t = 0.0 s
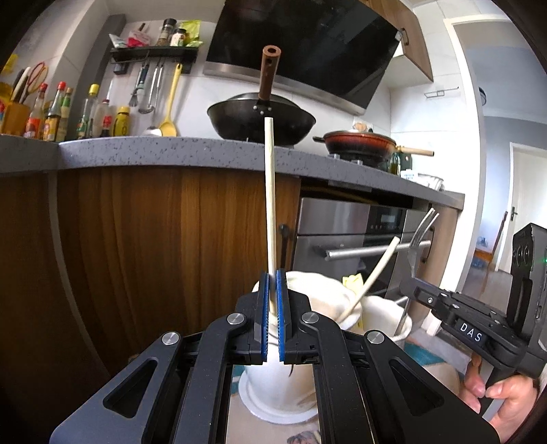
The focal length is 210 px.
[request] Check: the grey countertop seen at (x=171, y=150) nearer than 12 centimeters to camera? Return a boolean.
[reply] false
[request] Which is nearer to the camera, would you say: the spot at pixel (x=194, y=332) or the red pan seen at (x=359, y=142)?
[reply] the spot at pixel (x=194, y=332)
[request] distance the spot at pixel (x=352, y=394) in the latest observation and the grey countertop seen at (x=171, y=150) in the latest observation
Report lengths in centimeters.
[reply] 32.1 centimeters
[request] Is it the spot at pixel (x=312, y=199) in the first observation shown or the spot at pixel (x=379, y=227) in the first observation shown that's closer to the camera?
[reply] the spot at pixel (x=312, y=199) in the first observation shown
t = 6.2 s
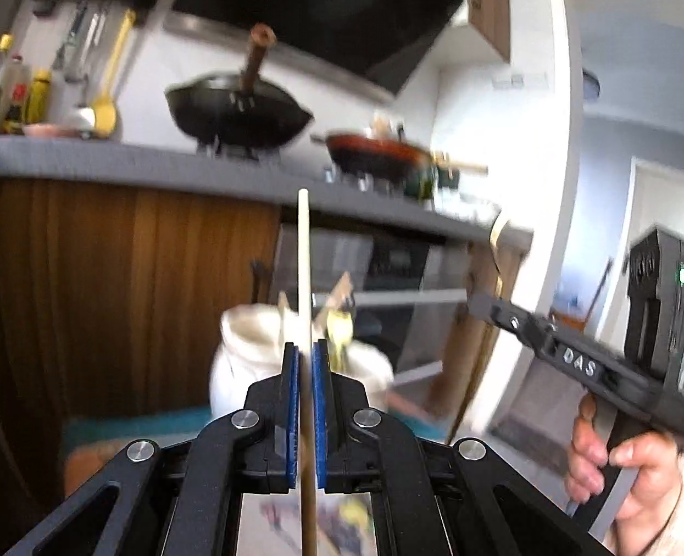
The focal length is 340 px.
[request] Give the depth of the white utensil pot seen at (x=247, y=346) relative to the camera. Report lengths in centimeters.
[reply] 23.4 centimeters
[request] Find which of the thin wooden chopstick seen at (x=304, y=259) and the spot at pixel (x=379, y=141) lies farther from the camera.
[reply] the spot at pixel (x=379, y=141)
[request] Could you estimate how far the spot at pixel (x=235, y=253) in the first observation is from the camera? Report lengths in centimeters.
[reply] 37.5 centimeters
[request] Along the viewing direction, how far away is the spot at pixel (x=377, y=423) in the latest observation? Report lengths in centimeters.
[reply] 8.0 centimeters
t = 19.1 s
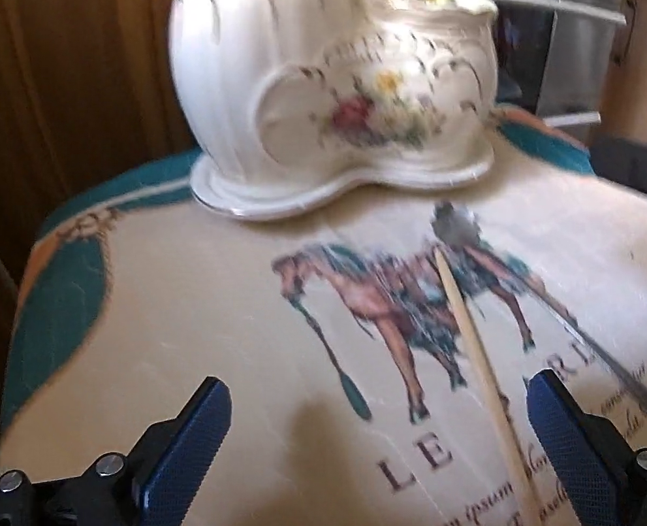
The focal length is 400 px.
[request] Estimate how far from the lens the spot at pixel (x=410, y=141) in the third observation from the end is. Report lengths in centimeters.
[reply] 108.5 centimeters
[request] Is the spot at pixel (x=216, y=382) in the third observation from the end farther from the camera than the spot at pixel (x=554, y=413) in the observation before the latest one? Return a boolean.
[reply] false
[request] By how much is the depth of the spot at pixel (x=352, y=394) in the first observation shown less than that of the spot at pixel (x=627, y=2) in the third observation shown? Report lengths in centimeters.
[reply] 44.6 centimeters
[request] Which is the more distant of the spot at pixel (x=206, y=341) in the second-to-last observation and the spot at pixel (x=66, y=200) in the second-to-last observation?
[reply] the spot at pixel (x=206, y=341) in the second-to-last observation
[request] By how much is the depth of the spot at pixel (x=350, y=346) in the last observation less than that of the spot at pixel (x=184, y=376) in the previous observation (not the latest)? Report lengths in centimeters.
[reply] 31.8 centimeters
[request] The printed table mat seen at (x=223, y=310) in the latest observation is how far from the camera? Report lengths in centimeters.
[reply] 18.3 centimeters
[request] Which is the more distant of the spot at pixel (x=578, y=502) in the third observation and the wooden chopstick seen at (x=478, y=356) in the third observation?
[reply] the wooden chopstick seen at (x=478, y=356) in the third observation
